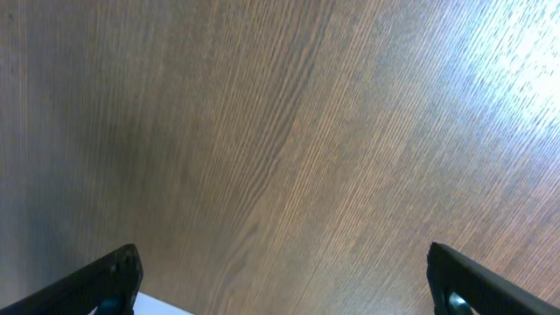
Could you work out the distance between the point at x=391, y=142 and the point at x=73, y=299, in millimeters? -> Somewhere around 243 millimeters.
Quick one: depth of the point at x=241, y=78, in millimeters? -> Around 257 millimeters.
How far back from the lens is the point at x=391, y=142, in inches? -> The point at x=391, y=142 sits about 9.9 inches away.
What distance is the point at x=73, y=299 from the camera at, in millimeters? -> I'd estimate 66 millimeters.
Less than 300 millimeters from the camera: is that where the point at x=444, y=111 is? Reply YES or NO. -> YES
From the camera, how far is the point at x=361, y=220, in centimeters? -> Maybe 27.8 centimeters.
